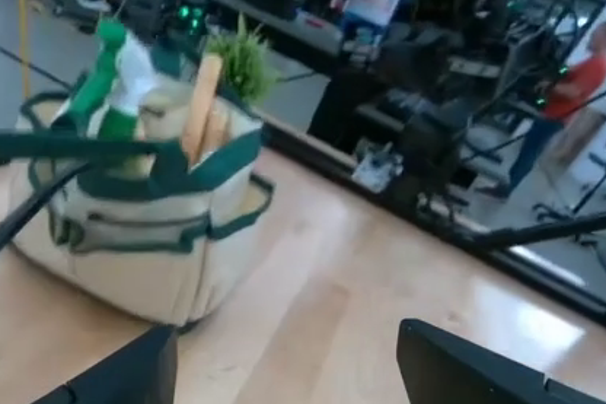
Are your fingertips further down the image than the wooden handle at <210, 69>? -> yes
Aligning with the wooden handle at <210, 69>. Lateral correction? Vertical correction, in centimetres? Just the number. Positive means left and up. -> (+3.5, +6.7)
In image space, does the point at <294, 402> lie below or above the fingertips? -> below
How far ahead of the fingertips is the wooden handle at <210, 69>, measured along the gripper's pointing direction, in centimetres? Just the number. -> 29.8
